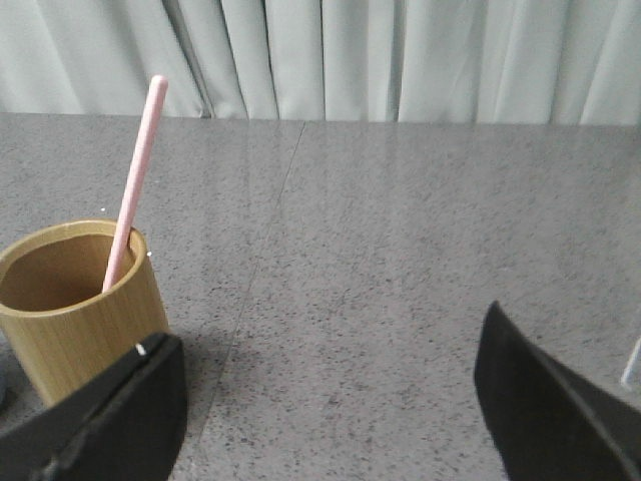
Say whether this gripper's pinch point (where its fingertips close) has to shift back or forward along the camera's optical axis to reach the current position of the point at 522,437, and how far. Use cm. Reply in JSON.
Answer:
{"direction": "back", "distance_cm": 2.4}

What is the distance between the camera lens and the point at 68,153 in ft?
2.206

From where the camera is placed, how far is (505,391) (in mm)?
98

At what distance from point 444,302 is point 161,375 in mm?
350

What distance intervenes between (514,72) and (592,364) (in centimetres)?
44.5

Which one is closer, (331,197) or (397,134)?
(331,197)

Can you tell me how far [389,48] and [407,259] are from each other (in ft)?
1.169

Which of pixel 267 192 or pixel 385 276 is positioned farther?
pixel 267 192

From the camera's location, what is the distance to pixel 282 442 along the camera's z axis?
1.049ft

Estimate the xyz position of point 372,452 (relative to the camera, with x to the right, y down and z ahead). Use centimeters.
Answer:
(3.4, 14.1, 31.3)

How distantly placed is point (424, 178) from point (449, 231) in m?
0.110

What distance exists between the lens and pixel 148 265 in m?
0.281

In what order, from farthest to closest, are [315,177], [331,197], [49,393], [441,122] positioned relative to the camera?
[441,122], [315,177], [331,197], [49,393]

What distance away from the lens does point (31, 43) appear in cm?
74.0

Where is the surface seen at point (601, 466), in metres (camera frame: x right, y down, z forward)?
(0.038, 0.032, 0.067)

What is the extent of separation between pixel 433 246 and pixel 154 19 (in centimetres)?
48.6

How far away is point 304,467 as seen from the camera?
306 millimetres

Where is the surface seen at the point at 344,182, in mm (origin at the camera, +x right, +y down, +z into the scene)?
(32, -55, 590)

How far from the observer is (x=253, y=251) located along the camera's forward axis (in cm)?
48.5

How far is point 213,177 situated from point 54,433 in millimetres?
549

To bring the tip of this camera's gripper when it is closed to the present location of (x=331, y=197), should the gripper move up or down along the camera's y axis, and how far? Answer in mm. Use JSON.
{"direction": "up", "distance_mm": 68}

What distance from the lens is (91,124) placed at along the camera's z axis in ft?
2.463

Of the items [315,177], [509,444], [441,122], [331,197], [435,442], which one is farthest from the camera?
[441,122]

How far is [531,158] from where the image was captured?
0.624 meters

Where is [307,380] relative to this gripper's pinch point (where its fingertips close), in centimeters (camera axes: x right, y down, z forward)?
(-1.0, 7.8, 24.2)

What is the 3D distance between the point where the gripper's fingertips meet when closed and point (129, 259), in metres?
0.210
